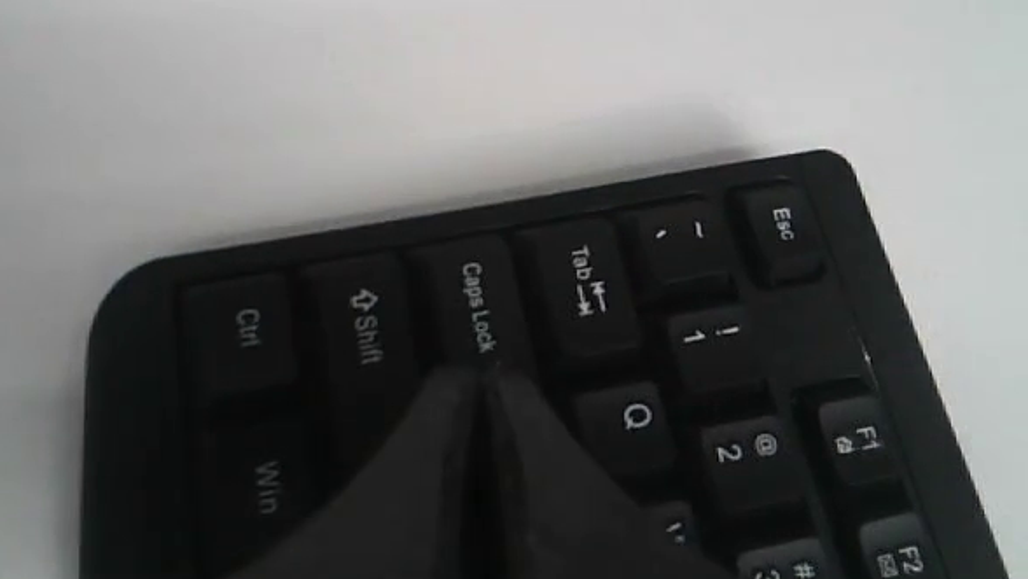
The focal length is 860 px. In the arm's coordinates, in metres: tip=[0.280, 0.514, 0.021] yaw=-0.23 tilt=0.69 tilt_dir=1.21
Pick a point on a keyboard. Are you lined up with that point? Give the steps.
Keyboard: pixel (707, 319)
Going straight down, the gripper lands at: (447, 484)
Offset right in the image: about 0.041 m
Offset up in the image: about 0.027 m
Image right, in the arm's axes = (cos(yaw), sin(yaw)) = (cos(-0.23), sin(-0.23)) = (0.974, -0.228)
Image up, in the arm's axes = (-sin(yaw), cos(yaw)) = (0.228, 0.974)
Move = offset right * image right + offset up * image up = 0.041 * (0.974, -0.228) + 0.027 * (0.228, 0.974) = (0.046, 0.017) m
Goal = tip + move = (0.280, 0.514) + (0.046, 0.017) = (0.326, 0.531) m
Length of the move = sqrt(0.046^2 + 0.017^2) = 0.049 m
Lined up (within 0.02 m)? 0.049 >= 0.02, so no
